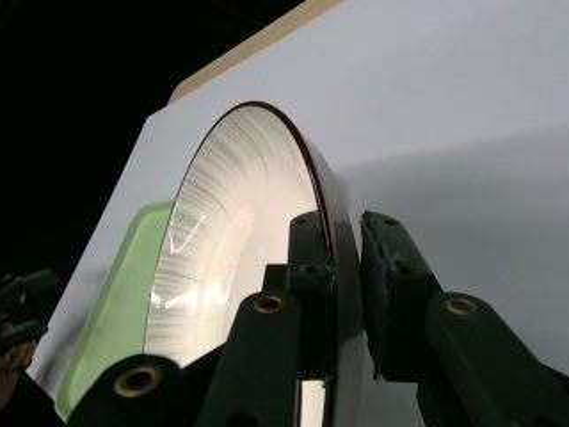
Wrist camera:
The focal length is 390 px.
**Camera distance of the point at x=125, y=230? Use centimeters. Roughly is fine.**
61 centimeters

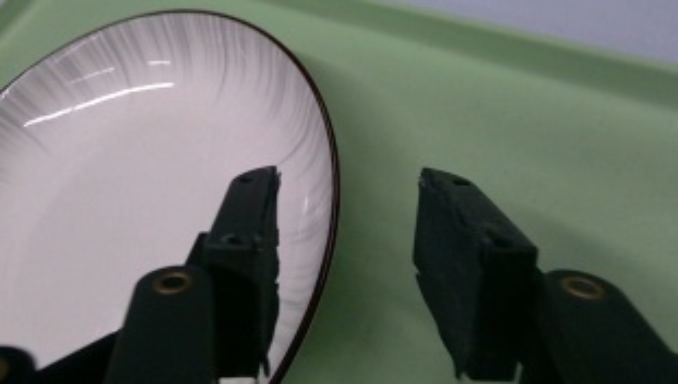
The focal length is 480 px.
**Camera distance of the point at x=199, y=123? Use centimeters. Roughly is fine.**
19 centimeters

